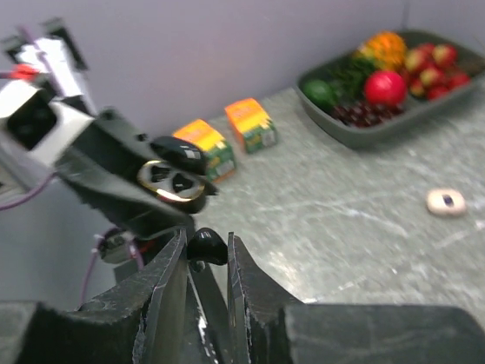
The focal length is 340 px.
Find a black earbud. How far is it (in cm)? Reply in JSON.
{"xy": [208, 247], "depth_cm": 14.2}
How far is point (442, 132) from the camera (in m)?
0.66
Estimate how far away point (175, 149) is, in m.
0.24
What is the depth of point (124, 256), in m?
0.63
